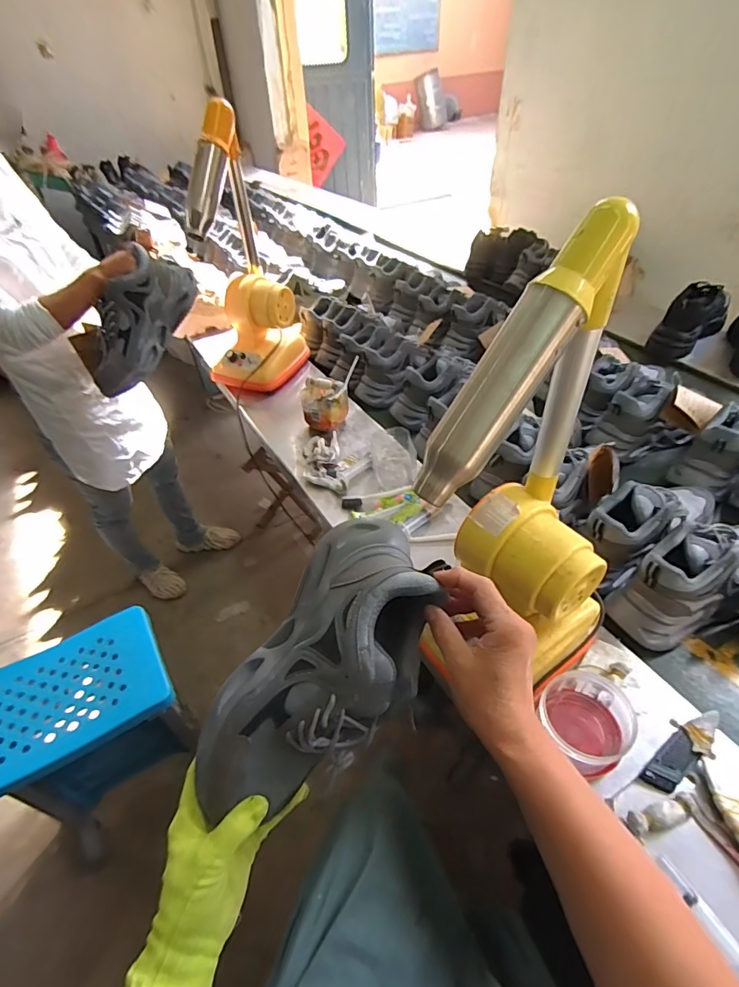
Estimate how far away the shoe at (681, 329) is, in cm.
121.9
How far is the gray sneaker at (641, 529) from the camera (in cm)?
76.8
